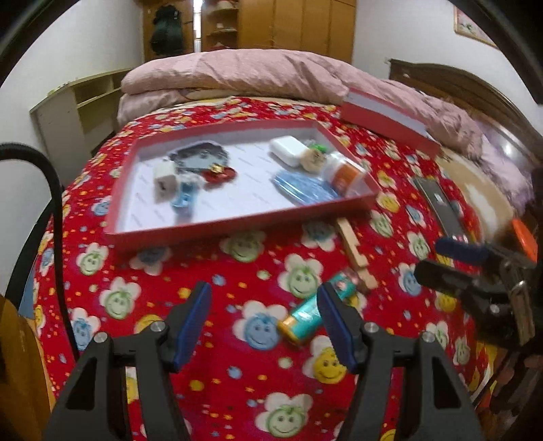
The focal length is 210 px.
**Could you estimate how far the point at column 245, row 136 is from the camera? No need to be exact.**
0.28 m

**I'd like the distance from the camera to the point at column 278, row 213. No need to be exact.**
0.17 m

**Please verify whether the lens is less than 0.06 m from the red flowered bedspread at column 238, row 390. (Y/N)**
N

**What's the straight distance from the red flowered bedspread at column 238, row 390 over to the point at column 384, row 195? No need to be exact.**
0.27 m

